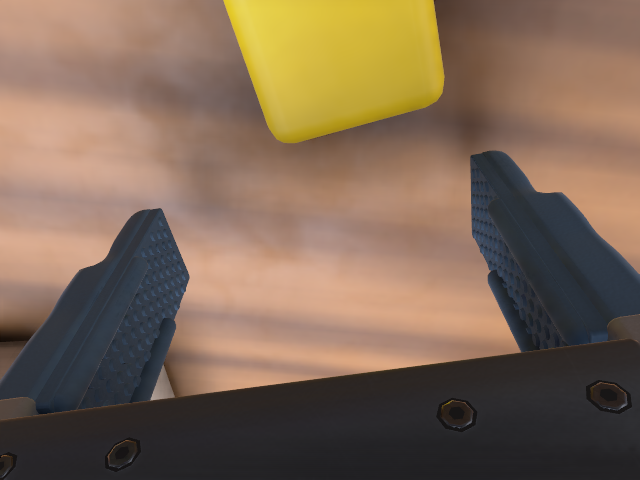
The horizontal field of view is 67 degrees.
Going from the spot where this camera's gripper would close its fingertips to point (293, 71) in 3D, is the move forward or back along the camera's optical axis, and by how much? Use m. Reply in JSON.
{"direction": "back", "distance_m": 0.041}

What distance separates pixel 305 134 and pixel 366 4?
3.3 centimetres

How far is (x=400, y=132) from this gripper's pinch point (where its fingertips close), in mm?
45

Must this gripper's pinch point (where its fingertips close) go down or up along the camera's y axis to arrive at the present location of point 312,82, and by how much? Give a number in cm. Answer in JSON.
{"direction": "up", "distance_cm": 3.1}

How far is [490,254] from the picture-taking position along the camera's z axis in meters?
0.133

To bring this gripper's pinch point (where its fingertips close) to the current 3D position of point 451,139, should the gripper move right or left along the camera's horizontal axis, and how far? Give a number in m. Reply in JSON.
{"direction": "right", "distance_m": 0.046}

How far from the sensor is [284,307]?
0.211 metres

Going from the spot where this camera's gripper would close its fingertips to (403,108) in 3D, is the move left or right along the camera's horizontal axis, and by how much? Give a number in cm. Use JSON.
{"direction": "right", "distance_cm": 2.1}

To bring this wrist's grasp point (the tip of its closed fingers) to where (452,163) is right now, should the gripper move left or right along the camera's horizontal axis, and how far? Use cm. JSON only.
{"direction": "right", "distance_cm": 4.8}

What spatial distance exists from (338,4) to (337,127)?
2.8cm

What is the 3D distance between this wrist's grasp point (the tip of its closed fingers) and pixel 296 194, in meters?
0.031

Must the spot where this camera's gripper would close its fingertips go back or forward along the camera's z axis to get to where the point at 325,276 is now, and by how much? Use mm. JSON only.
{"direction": "forward", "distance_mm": 48}

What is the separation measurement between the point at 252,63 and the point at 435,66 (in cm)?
4.3

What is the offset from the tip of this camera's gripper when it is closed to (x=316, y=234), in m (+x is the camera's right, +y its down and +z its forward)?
(-0.001, 0.004, 0.037)

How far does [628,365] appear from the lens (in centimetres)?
6.0

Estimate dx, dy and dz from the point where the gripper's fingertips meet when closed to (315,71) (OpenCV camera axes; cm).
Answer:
(-0.1, -3.3, -4.1)

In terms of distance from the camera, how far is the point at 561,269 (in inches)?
3.64

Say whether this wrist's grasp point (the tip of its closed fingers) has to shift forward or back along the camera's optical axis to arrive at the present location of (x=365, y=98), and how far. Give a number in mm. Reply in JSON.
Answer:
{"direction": "back", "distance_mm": 38}

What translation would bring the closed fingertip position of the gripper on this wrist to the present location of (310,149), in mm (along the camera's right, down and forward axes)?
(-3, -26, 18)

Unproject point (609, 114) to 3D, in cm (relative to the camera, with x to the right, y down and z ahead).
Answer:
(9.9, -4.3, 16.5)
